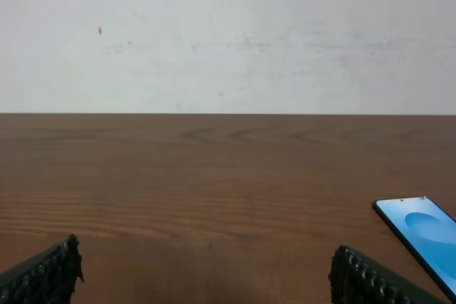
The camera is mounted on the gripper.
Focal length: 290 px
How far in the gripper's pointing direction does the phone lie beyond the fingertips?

15.0 centimetres ahead.

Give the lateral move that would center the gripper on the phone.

Estimate: 25.2 centimetres right.

